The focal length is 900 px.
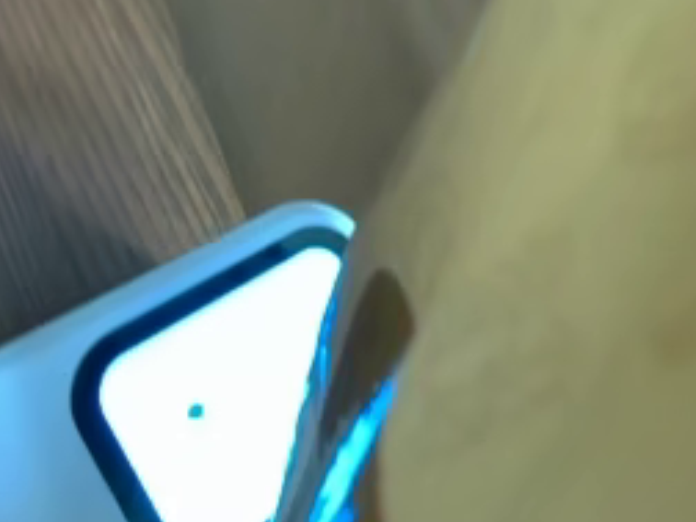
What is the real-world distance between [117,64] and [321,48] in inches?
2.81

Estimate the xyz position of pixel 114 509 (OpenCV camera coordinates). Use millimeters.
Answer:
(-49, 53, 203)

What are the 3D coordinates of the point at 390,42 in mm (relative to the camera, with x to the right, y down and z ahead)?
(16, -77, 313)

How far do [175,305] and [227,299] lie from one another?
13mm

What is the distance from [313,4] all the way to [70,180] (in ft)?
0.35

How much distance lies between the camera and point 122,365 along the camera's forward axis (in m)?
0.21

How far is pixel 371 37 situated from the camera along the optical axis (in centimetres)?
31.7

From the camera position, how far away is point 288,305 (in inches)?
9.22

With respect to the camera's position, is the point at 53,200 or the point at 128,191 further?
the point at 128,191

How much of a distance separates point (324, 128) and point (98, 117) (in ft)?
0.26

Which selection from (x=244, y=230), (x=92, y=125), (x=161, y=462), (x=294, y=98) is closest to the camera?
(x=161, y=462)

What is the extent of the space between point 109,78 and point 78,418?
15.5 centimetres

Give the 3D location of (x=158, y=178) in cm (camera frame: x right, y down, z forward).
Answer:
(-6.5, -3.0, 32.5)

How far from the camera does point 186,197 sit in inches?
13.05

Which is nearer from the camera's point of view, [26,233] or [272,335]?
[272,335]

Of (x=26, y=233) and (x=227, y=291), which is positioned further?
(x=26, y=233)

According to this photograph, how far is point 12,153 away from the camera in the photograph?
285 mm

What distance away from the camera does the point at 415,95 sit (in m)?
0.31

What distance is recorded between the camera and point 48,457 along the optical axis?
200 mm

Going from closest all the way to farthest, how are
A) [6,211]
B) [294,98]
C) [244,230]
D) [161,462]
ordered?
[161,462]
[244,230]
[6,211]
[294,98]

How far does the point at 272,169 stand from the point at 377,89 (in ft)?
0.19

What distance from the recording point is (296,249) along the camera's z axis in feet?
0.78

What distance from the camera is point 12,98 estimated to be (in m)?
0.29
